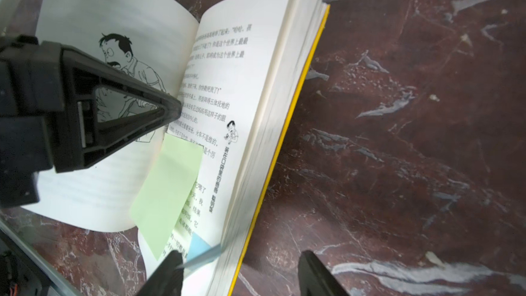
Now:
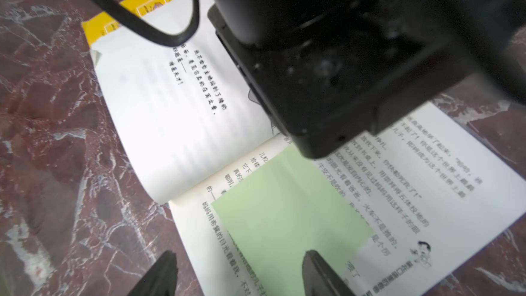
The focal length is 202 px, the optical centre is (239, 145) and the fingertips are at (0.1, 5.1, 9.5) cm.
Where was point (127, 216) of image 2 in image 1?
[137, 249]
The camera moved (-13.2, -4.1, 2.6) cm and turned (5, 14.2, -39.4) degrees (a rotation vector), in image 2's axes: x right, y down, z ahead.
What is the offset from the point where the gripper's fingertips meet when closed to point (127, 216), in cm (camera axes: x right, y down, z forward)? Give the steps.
Match in image 1: (137, 249)
Lens distortion: small
Without the rotation = (137, 249) rotated by (-5, -14.2, 39.4) degrees = (-5, 164)
Shift in x = -5 - 127 = -132 px
Pixels from centre = -5 - 239 = -244 px
Depth = (focal length · move right - pixels from centre · move ahead) / shift = (202 · (-13.2) - (-244) · 2.6) / (-132) = (-2666.4 - (-634.4)) / (-132) = -2032 / (-132) = 15.4 cm
Right of the camera ≈ -8.5 cm
Down from the camera ≈ 5.1 cm
From the fingertips = (right, down, depth) - fingertips = (-8.5, 5.1, 15.4) - (0.1, 5.1, 9.5) = (-8.6, 0.0, 5.9) cm
Is that point where the fingertips would close? no
